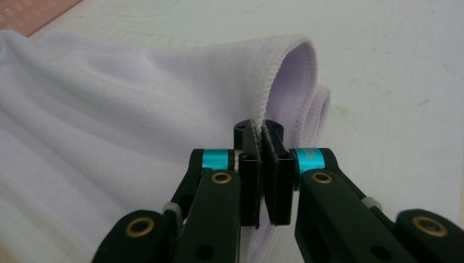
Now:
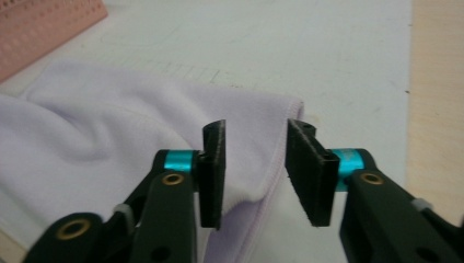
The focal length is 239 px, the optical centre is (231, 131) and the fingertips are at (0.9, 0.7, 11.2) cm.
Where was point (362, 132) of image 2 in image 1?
[403, 130]
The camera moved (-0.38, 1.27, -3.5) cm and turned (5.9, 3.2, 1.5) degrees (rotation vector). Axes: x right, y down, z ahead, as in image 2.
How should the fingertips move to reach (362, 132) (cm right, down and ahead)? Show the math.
Same point in image 1: (403, 130)
Lens distortion: small
With the camera's turn undone = (403, 130) rotated by (-5.9, -3.2, -1.5) degrees = (384, 150)
Parallax in x = 384 − 362 = 22 px
Pixels from centre = 384 − 231 = 153 px
Depth = (focal length × move right − pixels from centre × move ahead) / parallax = (239 × (-0.38) − 153 × (-3.5)) / 22 = (-90.82 − (-535.5)) / 22 = 444.68 / 22 = 20.2 cm
Right of the camera = (x − centre x) × depth / focal length = (362 − 231) × 20.2 / 239 = 11.1 cm
Down from the camera = (y − centre y) × depth / focal length = (132 − 131) × 20.2 / 239 = 0.1 cm
From the fingertips = (right, down, depth) − fingertips = (11.1, 0.1, 20.2) − (0.9, 0.7, 11.2) = (10.2, -0.6, 9.0) cm
Between the fingers? no
